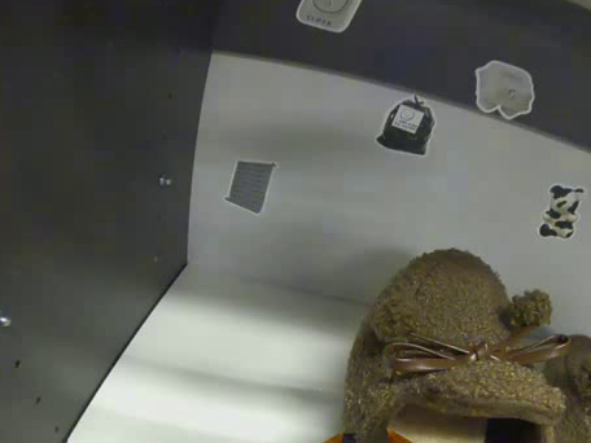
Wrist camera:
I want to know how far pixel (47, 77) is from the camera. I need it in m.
0.136
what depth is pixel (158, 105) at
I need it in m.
0.240
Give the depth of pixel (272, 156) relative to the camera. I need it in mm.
310
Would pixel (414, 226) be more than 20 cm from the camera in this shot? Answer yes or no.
yes
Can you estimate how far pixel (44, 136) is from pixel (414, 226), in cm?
26.5
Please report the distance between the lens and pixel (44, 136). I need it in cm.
15.0
